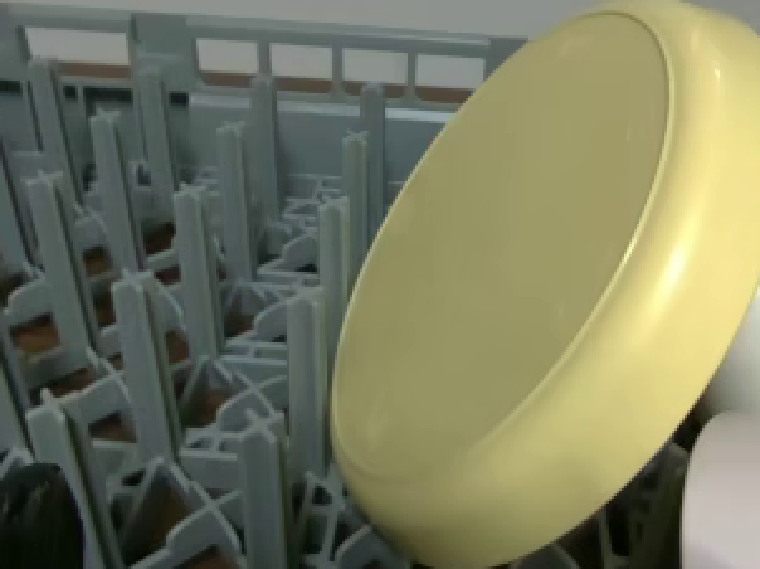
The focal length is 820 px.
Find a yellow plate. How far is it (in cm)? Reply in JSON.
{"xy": [559, 283], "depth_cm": 19.2}
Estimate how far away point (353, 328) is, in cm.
28.5
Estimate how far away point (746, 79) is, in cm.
19.2
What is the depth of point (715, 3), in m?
0.572
